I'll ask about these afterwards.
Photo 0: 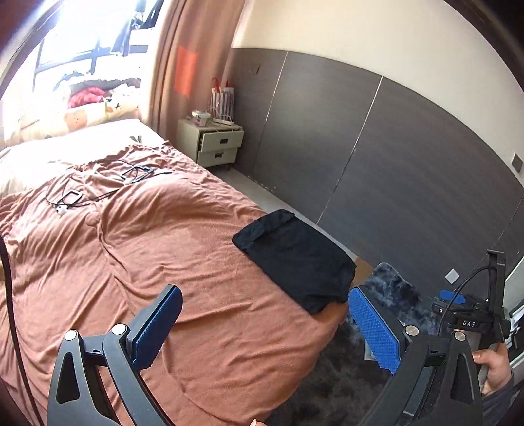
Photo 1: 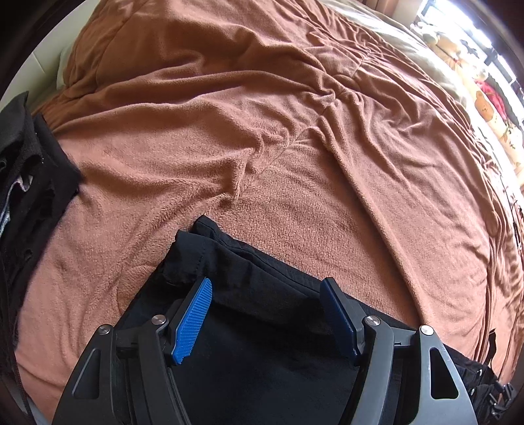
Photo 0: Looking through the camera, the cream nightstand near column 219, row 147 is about 143.6 centimeters away.
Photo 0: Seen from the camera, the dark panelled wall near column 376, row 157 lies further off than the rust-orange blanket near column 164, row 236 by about 49.8 centimeters.
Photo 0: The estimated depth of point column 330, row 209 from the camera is 128.9 centimeters.
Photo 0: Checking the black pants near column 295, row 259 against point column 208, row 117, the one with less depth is the black pants near column 295, row 259.
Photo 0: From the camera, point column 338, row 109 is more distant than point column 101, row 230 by 60.7 centimeters.
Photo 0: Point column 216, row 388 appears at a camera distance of 25.0 centimeters.
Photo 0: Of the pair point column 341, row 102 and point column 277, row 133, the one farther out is point column 277, row 133.
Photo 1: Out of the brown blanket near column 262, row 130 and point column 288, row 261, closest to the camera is point column 288, row 261.
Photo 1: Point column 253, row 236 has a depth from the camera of 14.0 centimeters.
